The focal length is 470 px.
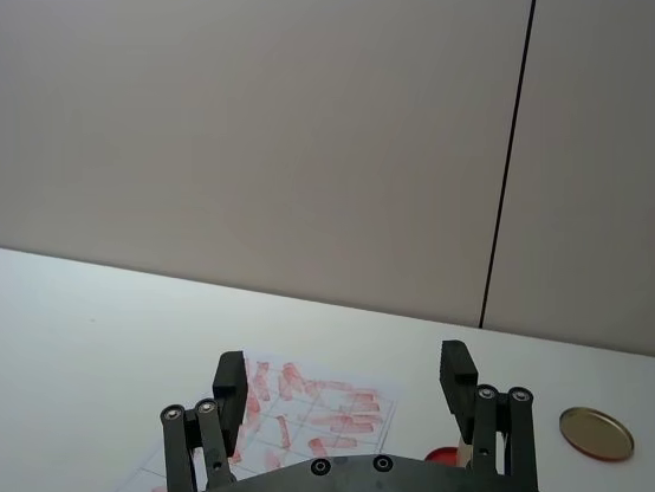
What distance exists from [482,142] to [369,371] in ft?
0.976

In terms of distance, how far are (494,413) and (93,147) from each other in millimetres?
705

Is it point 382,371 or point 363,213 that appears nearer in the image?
point 382,371

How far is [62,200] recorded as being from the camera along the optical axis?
2.450 feet

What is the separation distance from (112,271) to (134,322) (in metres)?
0.156

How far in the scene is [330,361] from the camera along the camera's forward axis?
55.6 centimetres

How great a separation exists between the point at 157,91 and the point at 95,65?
0.326ft

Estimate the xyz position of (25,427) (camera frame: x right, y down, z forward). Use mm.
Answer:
(-295, 177, 454)

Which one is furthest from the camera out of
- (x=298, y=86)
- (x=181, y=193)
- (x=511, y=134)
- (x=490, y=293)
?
(x=181, y=193)

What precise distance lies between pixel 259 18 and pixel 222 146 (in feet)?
0.555

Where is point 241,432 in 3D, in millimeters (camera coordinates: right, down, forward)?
(-83, 181, 453)

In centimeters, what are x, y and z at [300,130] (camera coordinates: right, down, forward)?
(-3.4, -14.7, 59.1)

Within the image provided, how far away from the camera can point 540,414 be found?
0.488 metres

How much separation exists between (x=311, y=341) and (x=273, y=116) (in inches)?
11.41

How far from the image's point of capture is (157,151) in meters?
0.662

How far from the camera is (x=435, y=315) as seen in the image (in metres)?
0.645

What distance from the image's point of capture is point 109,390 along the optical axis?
0.501 meters

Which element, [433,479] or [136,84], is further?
[136,84]

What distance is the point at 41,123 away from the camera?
2.284 feet

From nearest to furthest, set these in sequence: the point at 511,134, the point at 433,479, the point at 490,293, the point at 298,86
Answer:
the point at 433,479, the point at 511,134, the point at 298,86, the point at 490,293

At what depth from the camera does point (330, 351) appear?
0.572 metres

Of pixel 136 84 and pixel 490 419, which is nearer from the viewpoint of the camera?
pixel 490 419

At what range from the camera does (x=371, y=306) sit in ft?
2.193
